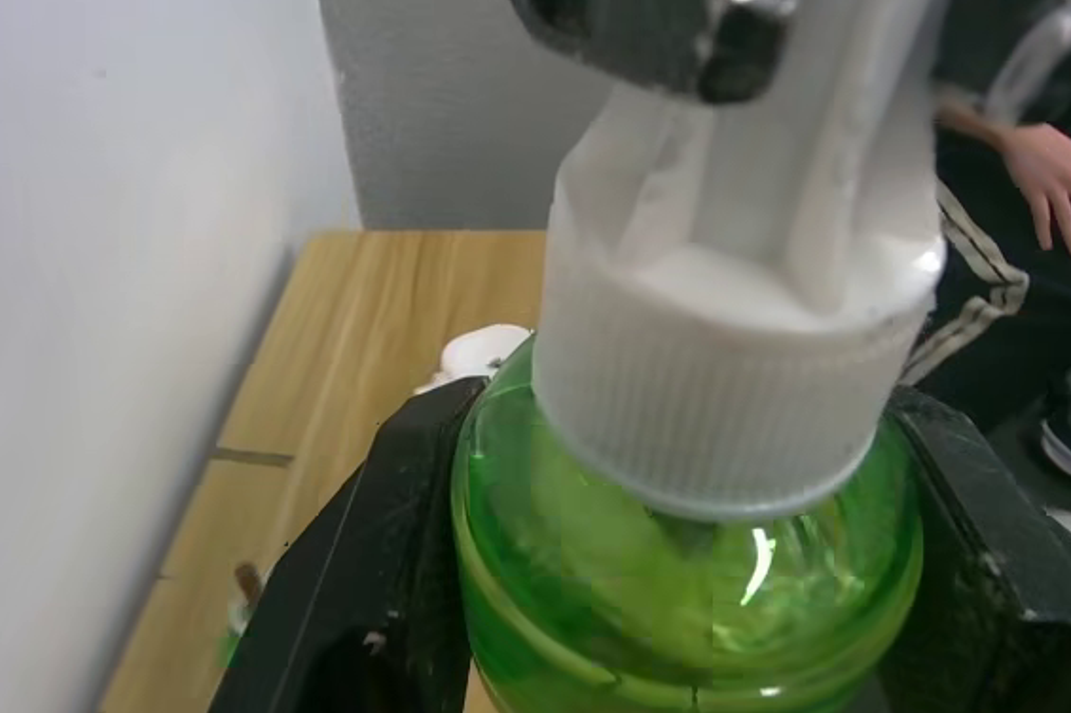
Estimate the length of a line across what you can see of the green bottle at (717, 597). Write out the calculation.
True size ≈ 3.9 cm
Edges: (456, 541), (895, 636)
Size in the image = √((895 - 456)² + (636 - 541)²) = 449 px
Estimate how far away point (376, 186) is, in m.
0.806
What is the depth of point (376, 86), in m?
0.748
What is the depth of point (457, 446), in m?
0.070
